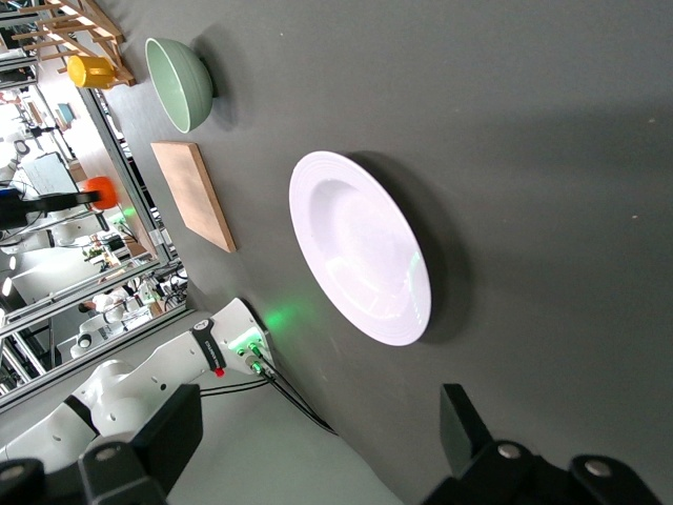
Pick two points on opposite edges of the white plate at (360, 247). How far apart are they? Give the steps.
Physical size: about 21.1 cm
Edge pixels: (312, 152), (408, 344)
Size in the image = sqrt((408 - 312)^2 + (344 - 152)^2) = 215 px
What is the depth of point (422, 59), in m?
0.293
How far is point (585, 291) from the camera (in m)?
0.269
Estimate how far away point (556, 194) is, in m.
0.256
